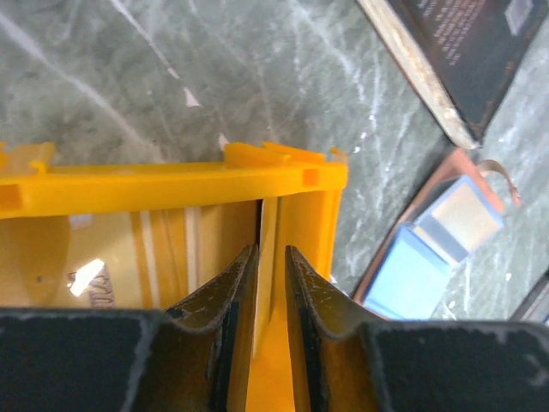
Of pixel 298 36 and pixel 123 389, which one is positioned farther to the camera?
pixel 298 36

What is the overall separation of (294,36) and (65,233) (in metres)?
0.15

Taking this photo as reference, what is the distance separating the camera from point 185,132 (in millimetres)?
172

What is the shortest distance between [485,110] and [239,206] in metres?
0.21

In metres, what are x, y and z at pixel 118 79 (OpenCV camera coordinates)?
(-0.070, -0.058, 0.151)

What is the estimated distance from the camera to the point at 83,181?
0.09 m

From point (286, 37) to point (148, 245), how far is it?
0.13 metres

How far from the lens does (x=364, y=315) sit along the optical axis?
0.08 meters

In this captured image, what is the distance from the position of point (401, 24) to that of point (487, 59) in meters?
0.10

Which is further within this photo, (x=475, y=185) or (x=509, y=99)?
(x=509, y=99)

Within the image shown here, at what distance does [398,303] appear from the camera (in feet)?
0.94

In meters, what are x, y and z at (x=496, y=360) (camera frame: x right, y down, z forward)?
(0.021, 0.014, 0.031)

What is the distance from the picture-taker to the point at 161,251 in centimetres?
16.5

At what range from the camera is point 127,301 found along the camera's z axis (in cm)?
16.3

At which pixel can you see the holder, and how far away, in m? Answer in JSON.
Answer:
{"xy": [429, 258], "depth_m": 0.288}

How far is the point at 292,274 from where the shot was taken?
108 mm

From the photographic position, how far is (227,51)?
0.17 m

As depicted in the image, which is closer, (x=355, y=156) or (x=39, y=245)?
(x=39, y=245)
